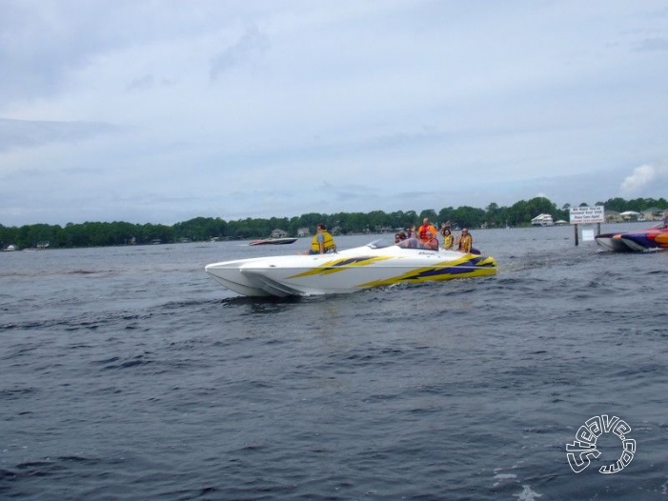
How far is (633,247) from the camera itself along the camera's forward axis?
29.3m

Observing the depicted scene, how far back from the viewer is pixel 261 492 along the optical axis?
589 cm

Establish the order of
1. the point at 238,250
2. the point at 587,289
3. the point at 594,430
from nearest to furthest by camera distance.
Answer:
the point at 594,430 → the point at 587,289 → the point at 238,250

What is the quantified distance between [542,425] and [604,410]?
82cm

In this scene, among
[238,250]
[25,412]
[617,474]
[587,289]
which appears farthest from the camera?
[238,250]

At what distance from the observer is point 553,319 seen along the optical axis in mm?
13104

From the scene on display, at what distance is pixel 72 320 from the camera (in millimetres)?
17027

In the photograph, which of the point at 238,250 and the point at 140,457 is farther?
the point at 238,250

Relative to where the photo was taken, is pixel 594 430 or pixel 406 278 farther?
pixel 406 278

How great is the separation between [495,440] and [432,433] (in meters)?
0.61

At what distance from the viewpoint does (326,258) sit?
1814 cm

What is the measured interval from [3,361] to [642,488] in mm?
10191

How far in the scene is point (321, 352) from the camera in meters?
11.1

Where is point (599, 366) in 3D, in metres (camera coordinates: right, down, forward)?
(3.37, 1.47, 9.16)

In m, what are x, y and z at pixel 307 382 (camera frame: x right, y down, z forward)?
(-0.34, 1.69, 9.25)

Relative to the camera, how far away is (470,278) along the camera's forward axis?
19784 mm

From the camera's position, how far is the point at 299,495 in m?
5.79

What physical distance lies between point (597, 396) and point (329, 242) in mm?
11379

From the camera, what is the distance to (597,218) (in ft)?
125

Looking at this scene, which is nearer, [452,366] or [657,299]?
[452,366]

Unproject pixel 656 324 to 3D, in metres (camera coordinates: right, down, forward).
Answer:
(5.29, 1.21, 11.89)

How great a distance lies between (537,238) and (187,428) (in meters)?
68.0

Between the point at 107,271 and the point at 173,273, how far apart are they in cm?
696
